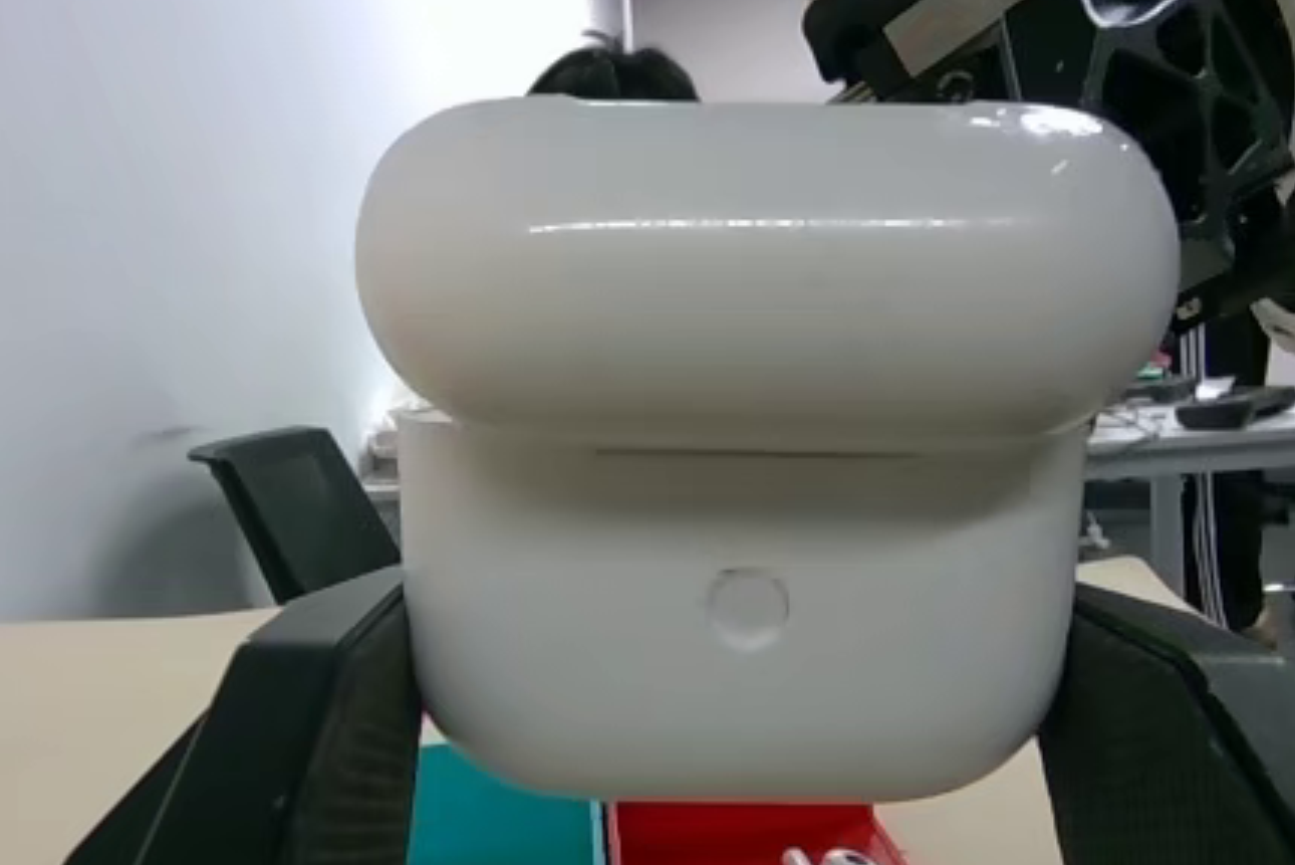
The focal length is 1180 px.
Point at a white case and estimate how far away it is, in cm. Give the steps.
Location: (763, 486)
Opposite edges: (761, 799), (769, 106)
Apparent size = √((769 - 761)² + (799 - 106)²) = 693 px
Real size ≈ 4.9 cm
Distance from the camera = focal length · real size / apparent size = 1180 · 4.9 / 693 = 8.3 cm
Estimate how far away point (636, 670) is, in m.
0.087
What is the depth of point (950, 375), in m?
0.073
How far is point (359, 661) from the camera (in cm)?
8.0
